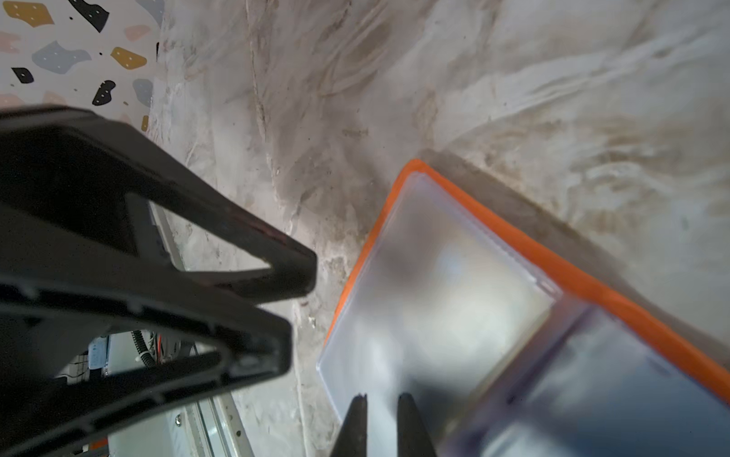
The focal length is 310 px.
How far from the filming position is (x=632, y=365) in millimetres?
60

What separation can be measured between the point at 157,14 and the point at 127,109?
146 mm

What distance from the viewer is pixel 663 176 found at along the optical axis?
65mm

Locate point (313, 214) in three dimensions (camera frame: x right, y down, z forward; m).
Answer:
(-0.026, -0.006, 0.163)

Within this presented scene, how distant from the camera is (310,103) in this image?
0.556 ft

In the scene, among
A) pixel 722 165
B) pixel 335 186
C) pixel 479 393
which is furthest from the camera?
pixel 335 186

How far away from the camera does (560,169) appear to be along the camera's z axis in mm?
80

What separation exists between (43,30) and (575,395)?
26.13 inches

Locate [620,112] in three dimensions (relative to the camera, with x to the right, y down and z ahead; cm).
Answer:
(6.2, -2.7, 7.1)

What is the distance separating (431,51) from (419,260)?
0.073 meters

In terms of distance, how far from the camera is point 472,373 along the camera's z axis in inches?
3.17

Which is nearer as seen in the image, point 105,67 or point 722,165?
point 722,165

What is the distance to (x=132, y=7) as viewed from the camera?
0.468 m

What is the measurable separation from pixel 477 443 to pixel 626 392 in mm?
40

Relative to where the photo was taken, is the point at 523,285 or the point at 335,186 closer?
the point at 523,285

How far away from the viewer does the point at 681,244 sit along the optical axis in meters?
0.062

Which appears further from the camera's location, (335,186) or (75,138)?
(335,186)

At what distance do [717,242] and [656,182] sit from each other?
0.052 feet

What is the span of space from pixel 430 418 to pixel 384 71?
0.122 metres

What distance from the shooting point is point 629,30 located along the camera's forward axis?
0.233 feet

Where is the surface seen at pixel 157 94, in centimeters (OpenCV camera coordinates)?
(-28.1, -17.0, 44.0)

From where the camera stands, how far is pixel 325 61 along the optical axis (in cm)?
16.1

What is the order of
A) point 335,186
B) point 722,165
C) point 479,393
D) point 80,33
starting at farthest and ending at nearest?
1. point 80,33
2. point 335,186
3. point 479,393
4. point 722,165
